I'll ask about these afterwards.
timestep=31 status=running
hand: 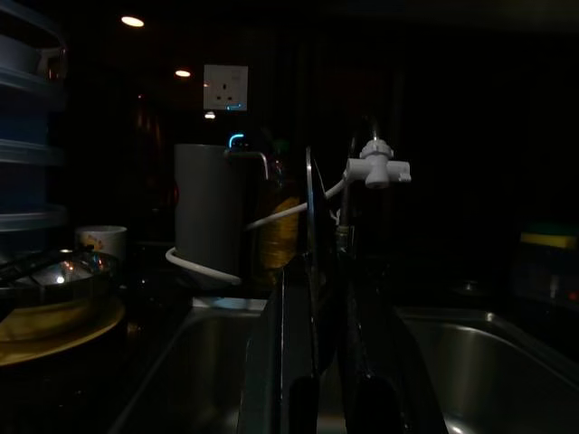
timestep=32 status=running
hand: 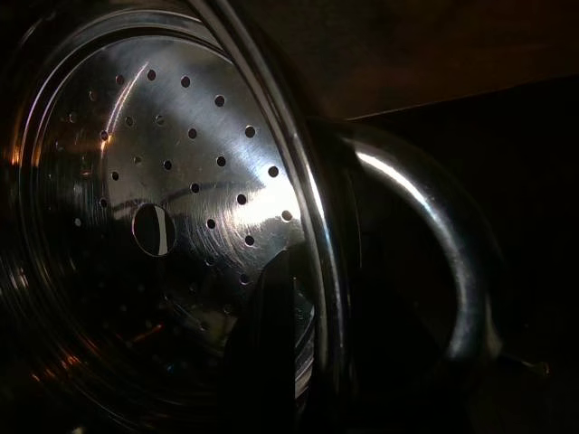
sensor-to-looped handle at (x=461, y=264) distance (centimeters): 6.8
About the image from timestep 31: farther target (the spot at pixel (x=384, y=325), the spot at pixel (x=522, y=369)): spot at pixel (x=522, y=369)
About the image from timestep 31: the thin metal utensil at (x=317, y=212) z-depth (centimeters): 9.2
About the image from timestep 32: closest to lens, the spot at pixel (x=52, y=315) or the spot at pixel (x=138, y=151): spot at pixel (x=138, y=151)
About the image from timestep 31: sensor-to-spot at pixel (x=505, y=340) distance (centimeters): 55.4
